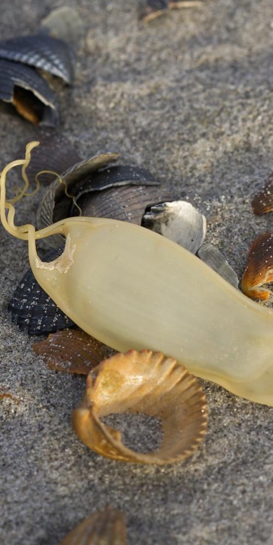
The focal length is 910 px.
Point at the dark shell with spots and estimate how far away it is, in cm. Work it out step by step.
Location: (37, 306)
Edges: (28, 270), (42, 333)
Apparent size = √((42 - 28)² + (333 - 270)²) = 65 px
Actual size ≈ 1.6 cm
Distance from the camera = focal length · actual size / apparent size = 910 · 1.6 / 65 = 22.4 cm
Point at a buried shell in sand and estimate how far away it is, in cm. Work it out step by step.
Location: (147, 399)
Edges: (83, 400), (206, 413)
Apparent size = √((206 - 83)² + (413 - 400)²) = 124 px
Actual size ≈ 2.8 cm
Distance from the camera = focal length · actual size / apparent size = 910 · 2.8 / 124 = 20.5 cm
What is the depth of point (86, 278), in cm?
21.1
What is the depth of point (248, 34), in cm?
29.8
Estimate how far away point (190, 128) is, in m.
0.267
